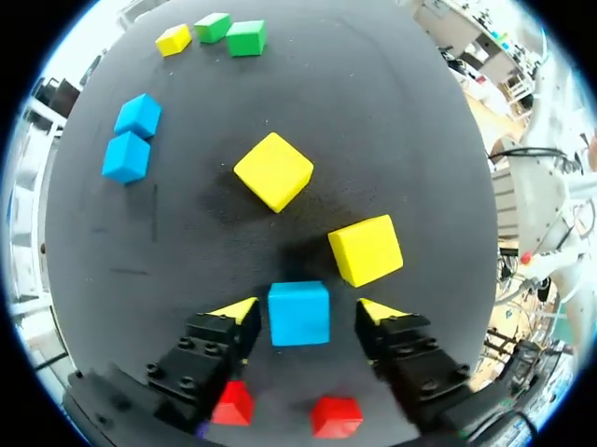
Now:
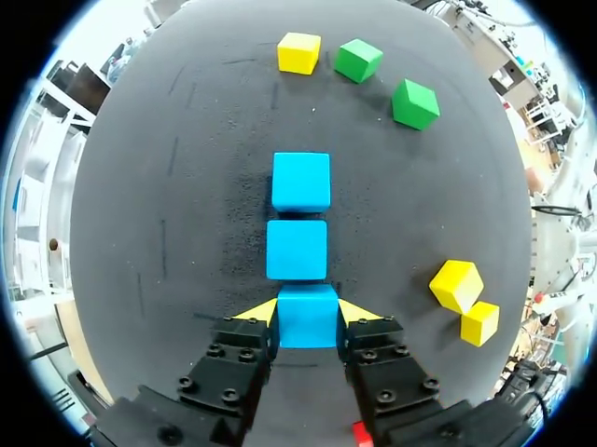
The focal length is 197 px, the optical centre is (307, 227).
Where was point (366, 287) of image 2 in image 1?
[174, 186]
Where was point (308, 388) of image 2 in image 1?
[146, 304]
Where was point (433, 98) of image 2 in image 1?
[260, 24]
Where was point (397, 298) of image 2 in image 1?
[204, 197]
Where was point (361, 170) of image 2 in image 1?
[187, 99]
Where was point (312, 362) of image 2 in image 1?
[142, 268]
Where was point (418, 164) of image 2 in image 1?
[244, 78]
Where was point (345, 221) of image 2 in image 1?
[166, 136]
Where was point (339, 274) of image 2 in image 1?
[156, 177]
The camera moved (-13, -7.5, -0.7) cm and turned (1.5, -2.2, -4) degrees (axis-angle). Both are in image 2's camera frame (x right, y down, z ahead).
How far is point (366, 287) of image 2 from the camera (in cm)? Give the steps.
Same point in image 1: (174, 186)
Lens distortion: too large to triangulate
Estimated depth ≈ 12.7 cm
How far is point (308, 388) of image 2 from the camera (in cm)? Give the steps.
Same point in image 1: (146, 304)
Lens distortion: too large to triangulate
Estimated depth ≈ 11.9 cm
